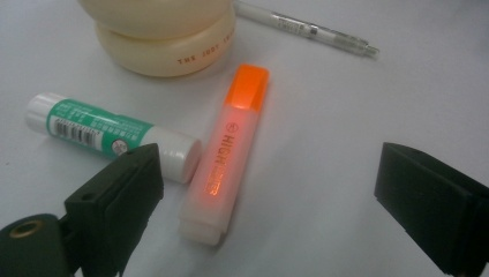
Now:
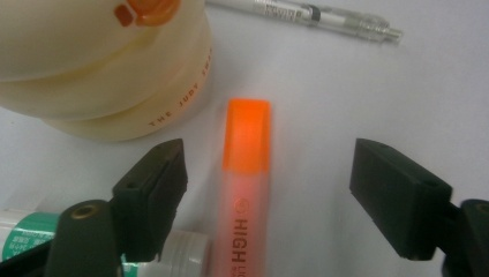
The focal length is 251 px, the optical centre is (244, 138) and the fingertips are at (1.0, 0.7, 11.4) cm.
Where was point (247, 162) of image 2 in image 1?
[244, 101]
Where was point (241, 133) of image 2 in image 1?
[243, 83]
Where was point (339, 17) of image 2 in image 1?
[331, 34]
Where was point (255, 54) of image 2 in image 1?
[265, 48]
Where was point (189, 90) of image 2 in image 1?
[211, 47]
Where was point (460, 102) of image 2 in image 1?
[426, 105]
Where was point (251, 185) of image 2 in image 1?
[244, 116]
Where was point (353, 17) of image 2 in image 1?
[341, 35]
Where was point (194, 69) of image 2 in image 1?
[218, 32]
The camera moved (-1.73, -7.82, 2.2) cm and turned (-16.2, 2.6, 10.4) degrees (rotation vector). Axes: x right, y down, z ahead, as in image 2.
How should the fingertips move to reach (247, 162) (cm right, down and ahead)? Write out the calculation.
Match in image 1: (244, 101)
Lens distortion: small
With the camera's turn undone = (244, 101) rotated by (16.2, -2.6, -10.4) degrees = (218, 25)
Parallax in y = 25 - 162 = -137 px
Pixels from centre = 25 - 138 = -113 px
Depth = (focal length * move down - pixels from centre * move ahead) / parallax = (251 * (-7.82) - (-113) * 2.2) / (-137) = (-1962.82 - (-248.6)) / (-137) = -1714.22 / (-137) = 12.5 cm
Right of the camera = (x - centre x) * depth / focal length = (247 - 244) * 12.5 / 251 = 0.1 cm
Down from the camera = (y - centre y) * depth / focal length = (162 - 138) * 12.5 / 251 = 1.2 cm
Offset = (right, down, depth) - fingertips = (0.1, 1.2, 12.5) - (1.0, 0.7, 11.4) = (-0.9, 0.5, 1.1) cm
Would the fingertips close on that exact spot? maybe
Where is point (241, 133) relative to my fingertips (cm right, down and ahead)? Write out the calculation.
Match in image 1: (243, 83)
Lens distortion: small
With the camera's turn undone = (243, 83) rotated by (16.2, -2.6, -10.4) degrees = (213, 4)
Parallax in y = 4 - 133 = -129 px
Pixels from centre = 4 - 138 = -134 px
Depth = (focal length * move down - pixels from centre * move ahead) / parallax = (251 * (-7.82) - (-134) * 2.2) / (-129) = (-1962.82 - (-294.8)) / (-129) = -1668.02 / (-129) = 12.9 cm
Right of the camera = (x - centre x) * depth / focal length = (241 - 244) * 12.9 / 251 = -0.2 cm
Down from the camera = (y - centre y) * depth / focal length = (133 - 138) * 12.9 / 251 = -0.3 cm
Offset = (right, down, depth) - fingertips = (-0.2, -0.3, 12.9) - (1.0, 0.7, 11.4) = (-1.2, -1.0, 1.5) cm
Would the fingertips close on that exact spot? no
